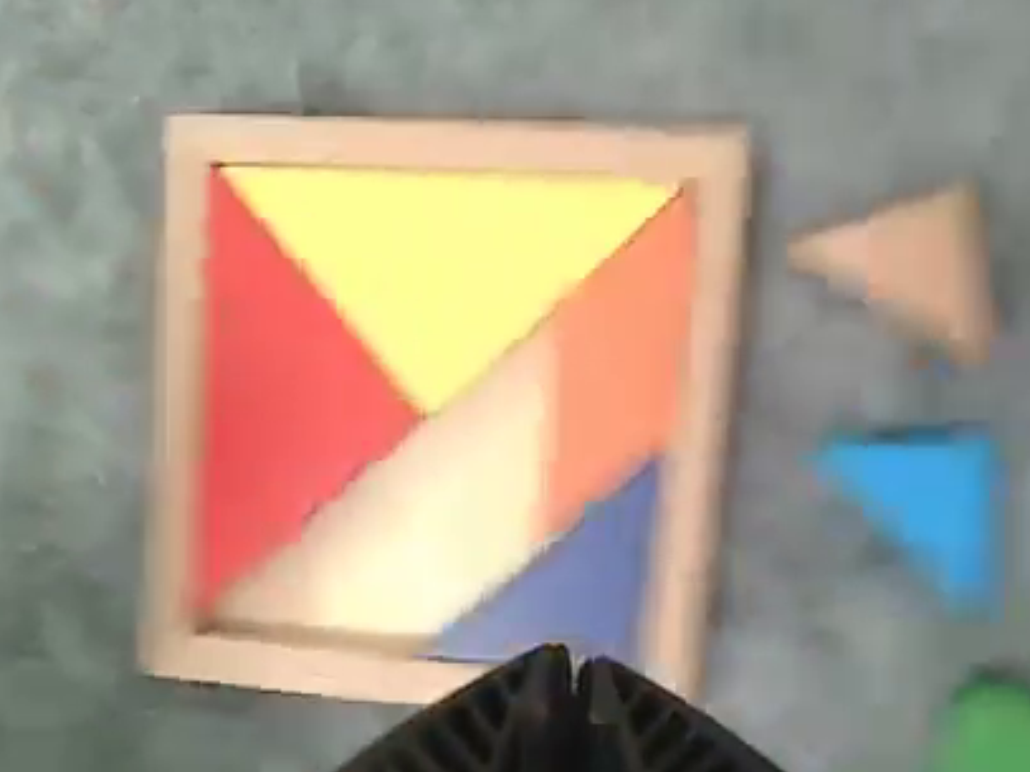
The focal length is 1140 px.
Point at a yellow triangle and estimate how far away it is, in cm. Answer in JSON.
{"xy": [441, 267], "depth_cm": 23.4}
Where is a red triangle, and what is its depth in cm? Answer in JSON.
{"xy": [302, 406], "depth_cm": 24.1}
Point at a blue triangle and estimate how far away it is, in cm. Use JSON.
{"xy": [578, 596], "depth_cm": 24.0}
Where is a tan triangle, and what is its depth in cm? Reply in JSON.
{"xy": [914, 259], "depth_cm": 22.4}
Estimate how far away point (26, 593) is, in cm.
26.4
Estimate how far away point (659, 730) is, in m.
0.113
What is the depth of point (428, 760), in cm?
10.5
